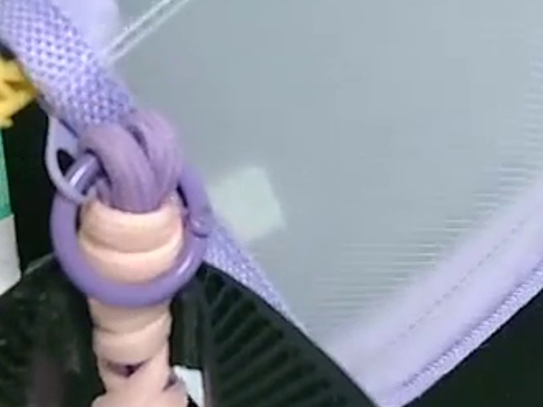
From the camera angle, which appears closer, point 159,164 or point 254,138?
point 159,164

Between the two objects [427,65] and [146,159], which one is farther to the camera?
[427,65]

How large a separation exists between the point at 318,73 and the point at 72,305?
94mm

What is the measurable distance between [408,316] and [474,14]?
72mm

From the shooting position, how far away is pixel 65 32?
97 millimetres

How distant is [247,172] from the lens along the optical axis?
168 millimetres

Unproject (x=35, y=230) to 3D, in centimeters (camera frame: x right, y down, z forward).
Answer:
(-5.7, 0.7, 17.6)

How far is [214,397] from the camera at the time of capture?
85 millimetres

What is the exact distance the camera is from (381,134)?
0.585 ft

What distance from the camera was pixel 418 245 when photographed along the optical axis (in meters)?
0.184

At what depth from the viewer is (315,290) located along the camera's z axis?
17.5 cm

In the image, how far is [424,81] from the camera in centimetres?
18.0

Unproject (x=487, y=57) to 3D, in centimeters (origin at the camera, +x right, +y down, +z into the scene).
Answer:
(5.0, -3.4, 18.4)

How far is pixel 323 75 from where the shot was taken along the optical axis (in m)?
0.173

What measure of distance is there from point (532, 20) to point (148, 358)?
5.22 inches

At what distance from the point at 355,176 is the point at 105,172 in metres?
0.095

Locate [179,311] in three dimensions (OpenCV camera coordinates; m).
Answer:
(-0.012, 0.014, 0.098)

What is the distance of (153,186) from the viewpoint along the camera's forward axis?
0.300ft

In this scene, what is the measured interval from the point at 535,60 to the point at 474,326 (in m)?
0.065

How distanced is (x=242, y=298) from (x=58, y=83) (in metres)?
0.036

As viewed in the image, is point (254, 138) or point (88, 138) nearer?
point (88, 138)
